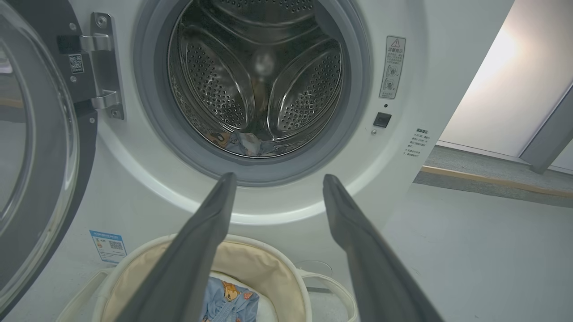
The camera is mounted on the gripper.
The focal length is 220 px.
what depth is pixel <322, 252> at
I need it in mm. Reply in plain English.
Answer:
The camera sees pixel <322, 252> at a depth of 483 millimeters.
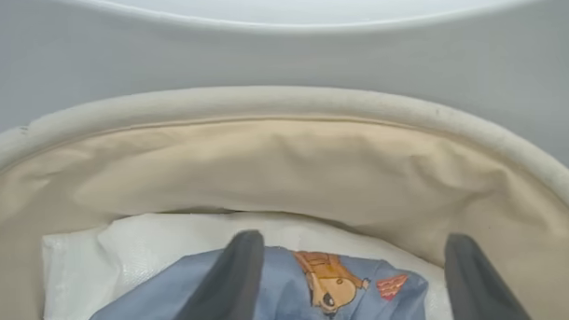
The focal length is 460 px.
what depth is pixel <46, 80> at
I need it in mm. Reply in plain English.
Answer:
The camera sees pixel <46, 80> at a depth of 232 millimeters.
